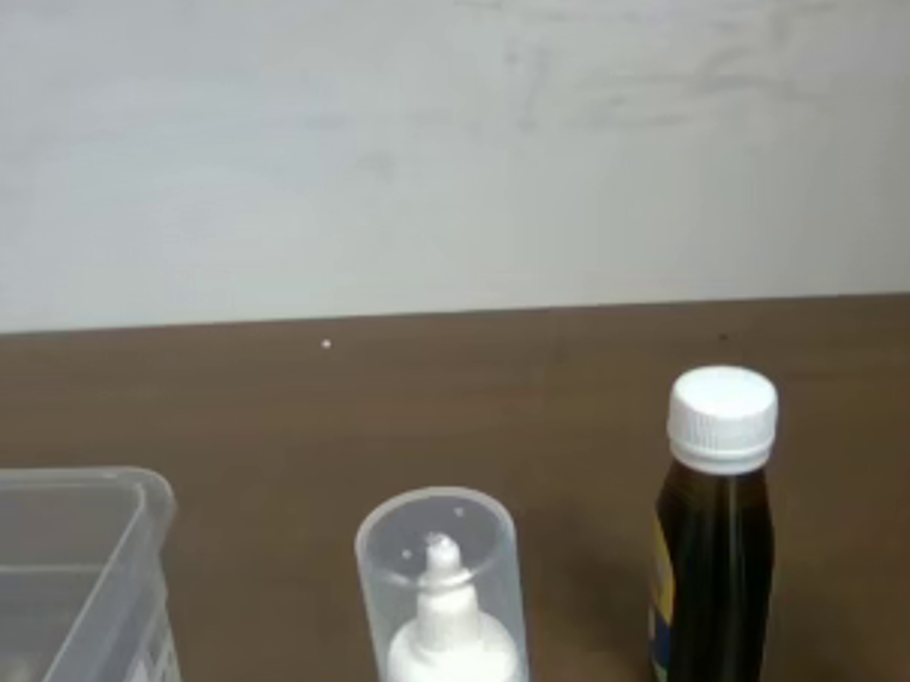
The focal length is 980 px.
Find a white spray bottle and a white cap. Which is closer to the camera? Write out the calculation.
White spray bottle: pixel (436, 539), depth ≈ 18.3 cm
White cap: pixel (725, 407), depth ≈ 27.4 cm
Comparison: 18.3 < 27.4
Closer: white spray bottle
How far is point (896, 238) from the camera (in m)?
0.594
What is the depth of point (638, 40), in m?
0.550
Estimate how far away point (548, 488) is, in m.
0.447
